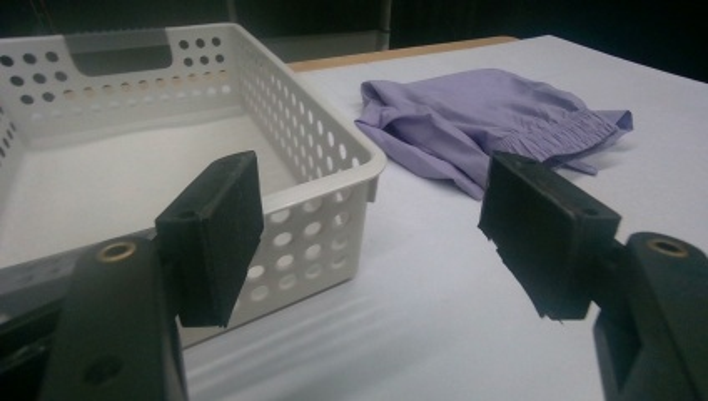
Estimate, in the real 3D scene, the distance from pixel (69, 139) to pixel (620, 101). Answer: ~61.3 centimeters
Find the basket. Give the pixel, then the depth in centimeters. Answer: (318, 142), 22.2 centimeters
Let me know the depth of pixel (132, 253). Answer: ~7.0 centimeters
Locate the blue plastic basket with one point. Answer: I don't see the blue plastic basket anywhere in the frame.
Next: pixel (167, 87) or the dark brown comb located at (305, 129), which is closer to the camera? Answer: This photo doesn't show any dark brown comb.
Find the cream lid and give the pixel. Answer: No cream lid in view, so I can't say.
